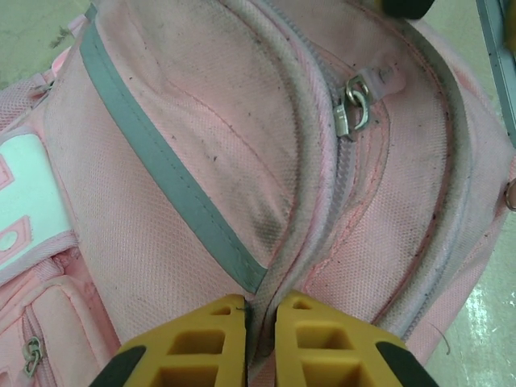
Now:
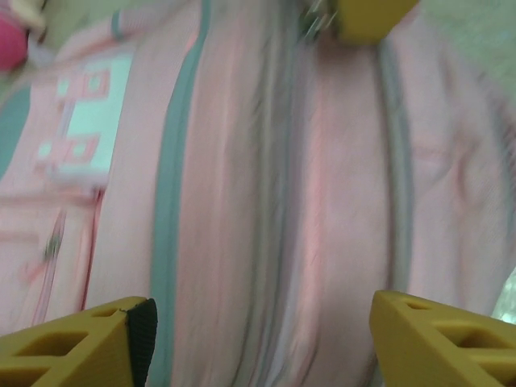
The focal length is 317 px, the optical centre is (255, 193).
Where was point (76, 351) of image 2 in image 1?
on the gripper
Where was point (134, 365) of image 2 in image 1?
on the gripper
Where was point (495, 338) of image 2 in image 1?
on the gripper
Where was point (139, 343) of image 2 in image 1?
on the gripper
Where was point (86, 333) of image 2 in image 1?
on the gripper
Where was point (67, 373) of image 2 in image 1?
on the gripper
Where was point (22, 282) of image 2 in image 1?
out of view
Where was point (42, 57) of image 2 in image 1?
out of view
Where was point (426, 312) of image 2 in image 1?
on the gripper
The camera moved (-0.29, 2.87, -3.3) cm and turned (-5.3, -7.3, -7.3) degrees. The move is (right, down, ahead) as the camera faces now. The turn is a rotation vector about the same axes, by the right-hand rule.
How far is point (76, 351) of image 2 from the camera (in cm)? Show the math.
Match in image 1: it moves with the camera, so can't triangulate
Estimated depth ~ 6.2 cm
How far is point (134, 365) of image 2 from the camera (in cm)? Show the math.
Match in image 1: it moves with the camera, so can't triangulate
Estimated depth ~ 8.1 cm
